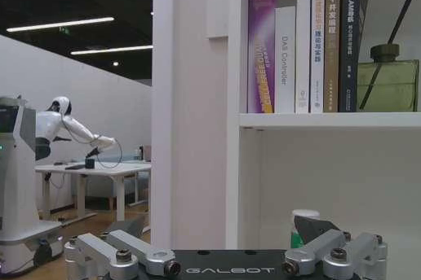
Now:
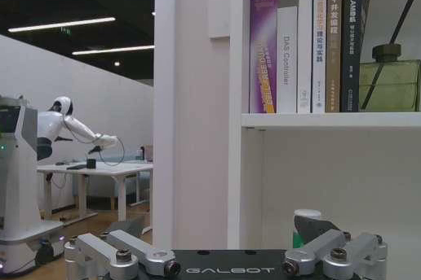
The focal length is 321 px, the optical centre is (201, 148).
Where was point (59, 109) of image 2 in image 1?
[57, 109]
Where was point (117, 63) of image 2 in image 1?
[115, 63]
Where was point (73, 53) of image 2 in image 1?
[71, 53]
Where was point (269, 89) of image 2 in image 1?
[267, 89]
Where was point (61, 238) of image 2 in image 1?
[60, 238]
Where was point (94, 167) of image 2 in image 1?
[92, 167]
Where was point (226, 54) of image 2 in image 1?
[224, 54]
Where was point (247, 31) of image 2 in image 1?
[245, 31]
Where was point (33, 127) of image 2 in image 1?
[32, 127]
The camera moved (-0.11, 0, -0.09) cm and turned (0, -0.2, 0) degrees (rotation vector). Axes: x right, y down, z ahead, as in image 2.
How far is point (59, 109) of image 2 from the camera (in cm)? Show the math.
Same point in image 1: (57, 109)
Lens distortion: small
Corrected for the turn = (57, 109) rotated by (0, 0.2, 0) degrees = (58, 109)
Parallax in x = 58 - 59 = -1 px, too small to triangulate
Estimated depth ≈ 284.6 cm
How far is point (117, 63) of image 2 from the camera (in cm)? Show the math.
Same point in image 1: (115, 63)
Lens distortion: small
Corrected for the turn = (115, 63) rotated by (0, 0.2, 0) degrees = (116, 63)
Parallax in x = 116 - 117 = -1 px, too small to triangulate
Estimated depth ≈ 670.0 cm
